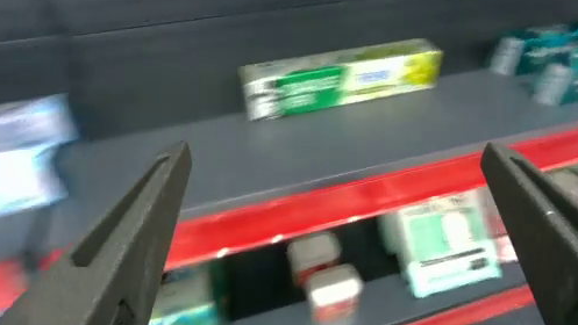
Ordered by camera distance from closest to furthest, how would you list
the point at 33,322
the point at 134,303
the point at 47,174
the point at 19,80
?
1. the point at 33,322
2. the point at 134,303
3. the point at 47,174
4. the point at 19,80

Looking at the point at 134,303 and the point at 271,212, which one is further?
the point at 271,212

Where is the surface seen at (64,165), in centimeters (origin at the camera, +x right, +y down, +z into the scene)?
(-22.6, 0.3, 39.5)

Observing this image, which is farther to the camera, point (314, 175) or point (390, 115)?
point (390, 115)

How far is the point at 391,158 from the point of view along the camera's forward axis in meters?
0.365

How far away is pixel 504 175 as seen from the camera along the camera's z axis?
11.0cm

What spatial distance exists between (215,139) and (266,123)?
59mm

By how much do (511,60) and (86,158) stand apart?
50.5cm

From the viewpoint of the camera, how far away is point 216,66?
529mm

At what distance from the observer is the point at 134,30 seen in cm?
51.6

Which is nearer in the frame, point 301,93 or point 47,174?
point 47,174

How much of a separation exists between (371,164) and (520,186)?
258mm

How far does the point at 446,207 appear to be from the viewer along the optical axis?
0.713 meters

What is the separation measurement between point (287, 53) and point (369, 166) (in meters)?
0.261

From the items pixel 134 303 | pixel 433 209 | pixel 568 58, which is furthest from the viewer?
pixel 433 209

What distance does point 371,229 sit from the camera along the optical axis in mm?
792

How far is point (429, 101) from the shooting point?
438 mm

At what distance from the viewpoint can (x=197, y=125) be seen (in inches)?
16.88

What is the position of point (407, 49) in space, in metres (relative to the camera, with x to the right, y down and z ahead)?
(0.137, -0.130, 0.433)

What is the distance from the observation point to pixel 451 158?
36.9 cm

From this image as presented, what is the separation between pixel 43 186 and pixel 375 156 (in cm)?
30.2

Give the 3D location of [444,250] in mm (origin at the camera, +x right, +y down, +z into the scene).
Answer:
(293, 165, 694)

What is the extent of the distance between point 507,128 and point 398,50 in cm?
14.6
